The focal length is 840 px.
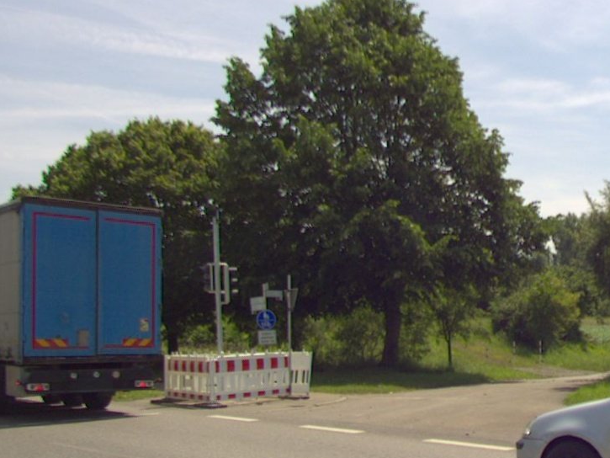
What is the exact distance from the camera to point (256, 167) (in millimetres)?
29539

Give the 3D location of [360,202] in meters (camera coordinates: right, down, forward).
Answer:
(1.99, -0.93, 30.16)

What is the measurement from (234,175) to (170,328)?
13.7 meters

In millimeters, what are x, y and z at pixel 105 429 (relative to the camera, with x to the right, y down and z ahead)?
(-3325, 3351, 15058)

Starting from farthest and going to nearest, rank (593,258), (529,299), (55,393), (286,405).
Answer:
(529,299) > (593,258) > (286,405) > (55,393)

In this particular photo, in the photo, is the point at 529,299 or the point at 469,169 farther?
the point at 529,299

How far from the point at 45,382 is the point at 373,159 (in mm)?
15617

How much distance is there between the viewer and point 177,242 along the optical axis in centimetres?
1693

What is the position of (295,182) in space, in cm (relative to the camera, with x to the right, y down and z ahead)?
(-20, -143, 2794)

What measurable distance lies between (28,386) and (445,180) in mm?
21513

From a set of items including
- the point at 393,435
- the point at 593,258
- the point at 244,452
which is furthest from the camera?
the point at 593,258

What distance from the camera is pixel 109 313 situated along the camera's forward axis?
633 inches

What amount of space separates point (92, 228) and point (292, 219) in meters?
13.9

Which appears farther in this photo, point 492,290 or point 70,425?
point 492,290

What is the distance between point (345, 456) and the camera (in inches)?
423

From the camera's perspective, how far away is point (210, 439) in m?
13.4

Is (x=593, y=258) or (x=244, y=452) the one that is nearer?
(x=244, y=452)

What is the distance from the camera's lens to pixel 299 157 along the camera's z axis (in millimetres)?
27593

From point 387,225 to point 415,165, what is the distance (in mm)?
7719

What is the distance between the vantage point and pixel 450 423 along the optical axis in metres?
14.3

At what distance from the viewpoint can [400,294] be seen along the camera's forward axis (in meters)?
29.2

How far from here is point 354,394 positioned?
22801 millimetres

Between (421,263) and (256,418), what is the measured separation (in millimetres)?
11485
